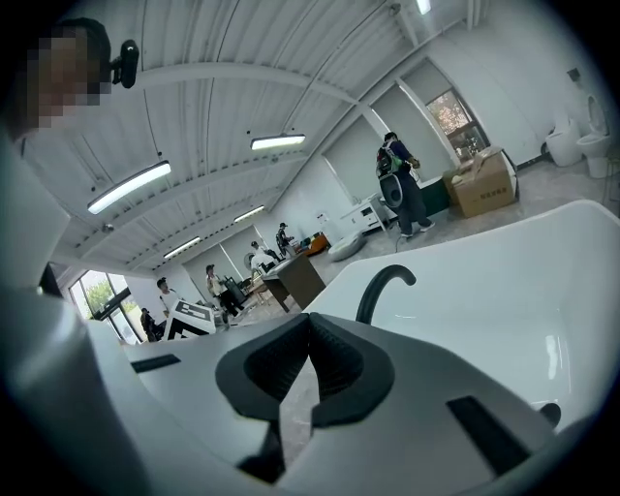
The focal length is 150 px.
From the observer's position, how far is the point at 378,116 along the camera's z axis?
2411 mm

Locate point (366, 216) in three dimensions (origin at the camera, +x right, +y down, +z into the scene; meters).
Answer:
(1.250, -0.637, 3.266)

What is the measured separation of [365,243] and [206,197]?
379.7 centimetres

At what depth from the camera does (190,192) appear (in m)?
2.06

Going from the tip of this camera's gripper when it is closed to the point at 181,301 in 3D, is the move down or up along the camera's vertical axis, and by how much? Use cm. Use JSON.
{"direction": "down", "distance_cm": 3.7}

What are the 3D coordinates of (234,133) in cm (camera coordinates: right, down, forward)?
(-122.2, -174.4, 183.4)

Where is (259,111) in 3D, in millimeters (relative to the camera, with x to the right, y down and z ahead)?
(-812, -2006, 1714)

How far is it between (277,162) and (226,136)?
1.20 metres

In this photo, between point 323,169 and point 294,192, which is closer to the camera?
point 323,169

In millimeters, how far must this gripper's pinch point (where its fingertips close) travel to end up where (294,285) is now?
1654

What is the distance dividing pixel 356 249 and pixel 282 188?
3.37 m

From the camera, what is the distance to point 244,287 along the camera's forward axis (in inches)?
186.60

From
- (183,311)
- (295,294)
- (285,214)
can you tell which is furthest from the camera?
(285,214)

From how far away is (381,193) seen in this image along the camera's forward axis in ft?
10.98

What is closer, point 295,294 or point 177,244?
point 295,294

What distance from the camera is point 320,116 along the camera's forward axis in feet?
8.48

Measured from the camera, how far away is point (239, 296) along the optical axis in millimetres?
4580

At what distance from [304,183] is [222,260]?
12.088ft

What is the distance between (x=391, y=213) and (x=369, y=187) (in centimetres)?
86.1

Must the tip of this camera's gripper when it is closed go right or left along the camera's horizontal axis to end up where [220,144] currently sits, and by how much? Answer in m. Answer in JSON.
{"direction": "left", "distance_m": 1.462}

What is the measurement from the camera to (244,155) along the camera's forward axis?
249.2cm

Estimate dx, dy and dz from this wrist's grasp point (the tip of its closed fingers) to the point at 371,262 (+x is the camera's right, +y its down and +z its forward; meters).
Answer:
(0.421, 0.074, 0.886)

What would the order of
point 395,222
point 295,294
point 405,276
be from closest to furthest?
1. point 405,276
2. point 295,294
3. point 395,222

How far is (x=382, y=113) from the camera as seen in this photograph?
2.36 metres

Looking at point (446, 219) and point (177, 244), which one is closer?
point (446, 219)

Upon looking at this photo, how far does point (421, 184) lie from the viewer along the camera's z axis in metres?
2.37

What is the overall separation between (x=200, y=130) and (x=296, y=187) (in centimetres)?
351.3
